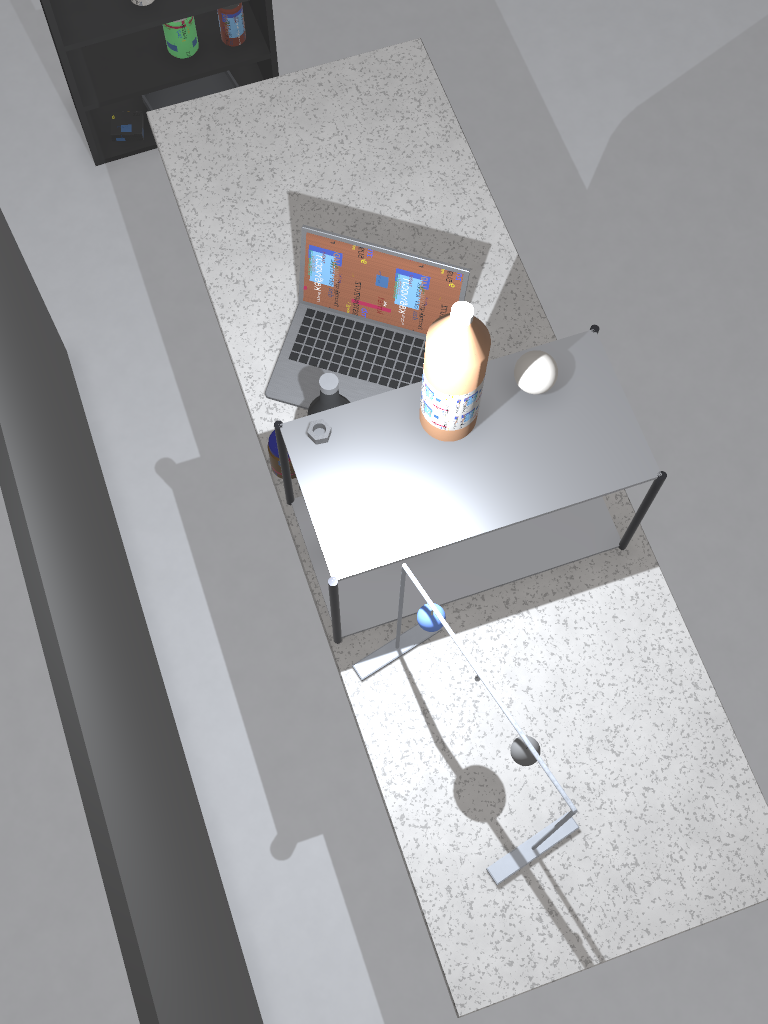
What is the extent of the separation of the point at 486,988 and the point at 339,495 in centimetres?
78.4

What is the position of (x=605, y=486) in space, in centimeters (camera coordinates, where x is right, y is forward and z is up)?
(33.1, 186.5, 3.8)

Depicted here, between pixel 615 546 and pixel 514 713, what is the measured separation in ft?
1.13

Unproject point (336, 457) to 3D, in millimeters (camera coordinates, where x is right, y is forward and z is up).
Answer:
(-71, 1876, 82)

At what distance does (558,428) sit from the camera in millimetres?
1898

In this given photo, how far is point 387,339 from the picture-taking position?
2.29 m

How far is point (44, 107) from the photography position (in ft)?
11.38

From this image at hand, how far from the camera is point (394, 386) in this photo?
2.26 m

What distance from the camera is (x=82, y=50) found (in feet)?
10.66

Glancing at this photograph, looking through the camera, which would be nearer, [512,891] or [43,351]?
[512,891]

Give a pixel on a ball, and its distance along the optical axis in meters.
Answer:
(523,752), 1.629 meters

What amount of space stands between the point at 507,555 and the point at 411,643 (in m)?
0.23

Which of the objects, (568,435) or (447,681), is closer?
(568,435)

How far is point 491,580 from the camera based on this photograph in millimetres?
2132

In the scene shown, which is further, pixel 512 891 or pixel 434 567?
pixel 434 567

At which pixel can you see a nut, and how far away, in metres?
(319, 425), 1.885 metres

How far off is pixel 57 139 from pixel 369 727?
2.14m

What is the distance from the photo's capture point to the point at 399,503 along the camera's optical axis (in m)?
1.85

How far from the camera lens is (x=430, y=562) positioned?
2.14 metres
